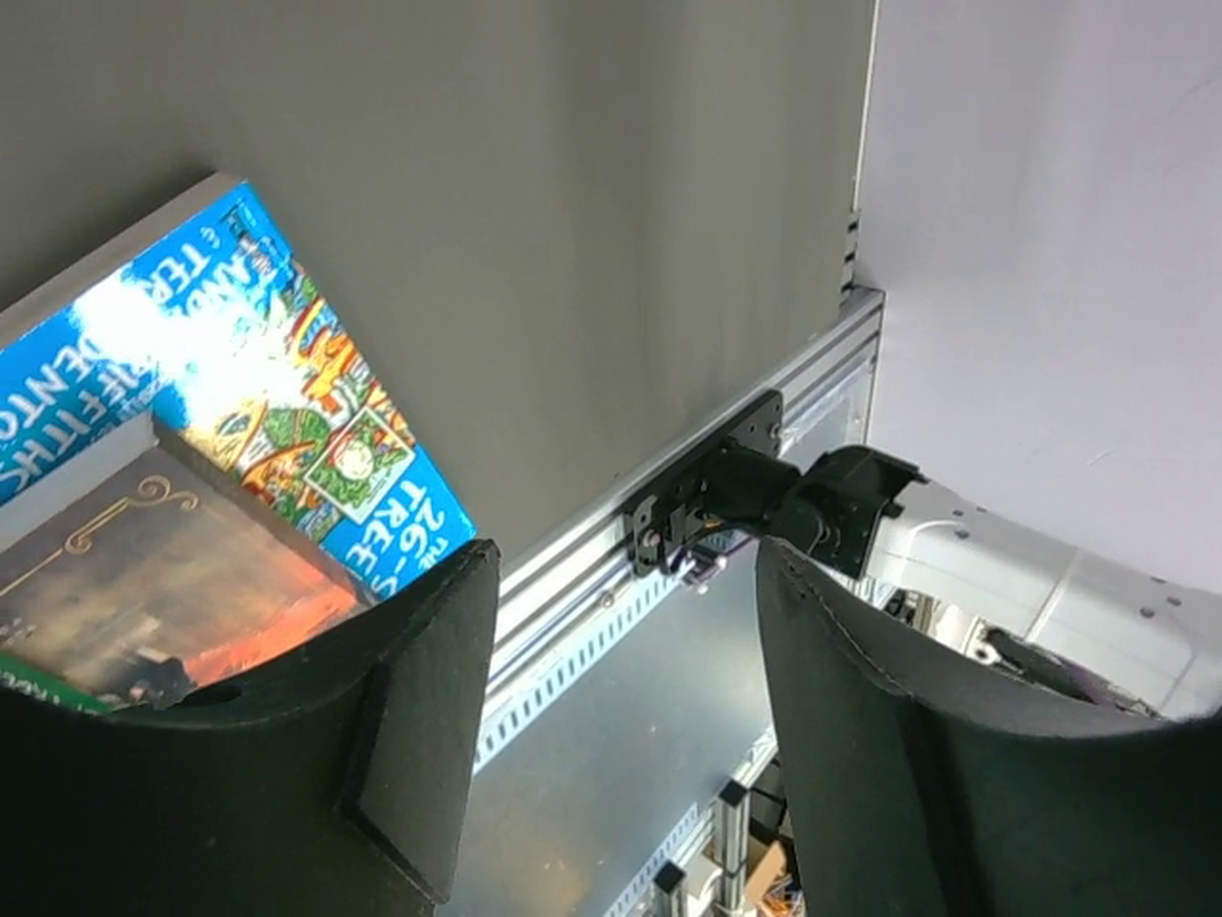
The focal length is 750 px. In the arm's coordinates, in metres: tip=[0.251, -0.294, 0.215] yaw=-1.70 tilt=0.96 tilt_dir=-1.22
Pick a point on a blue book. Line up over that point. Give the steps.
Blue book: pixel (197, 323)
Going straight down, the gripper lands at: (218, 367)
Gap right in the picture ~ -0.003 m
Gap up in the picture ~ 0.016 m
Picture right, in the arm's axes = (cos(yaw), sin(yaw)) = (cos(-1.70), sin(-1.70)) = (-0.129, -0.992)
Picture up, in the arm's axes = (-sin(yaw), cos(yaw)) = (0.992, -0.129)
Move = gap right * picture right + gap up * picture up = -0.003 * (-0.129, -0.992) + 0.016 * (0.992, -0.129) = (0.016, 0.001) m
Goal = tip + move = (0.251, -0.294) + (0.016, 0.001) = (0.267, -0.293) m
Distance to move = sqrt(0.016**2 + 0.001**2) = 0.016 m
Lined up to begin with (within 0.02 m)? 0.016 < 0.02, so yes
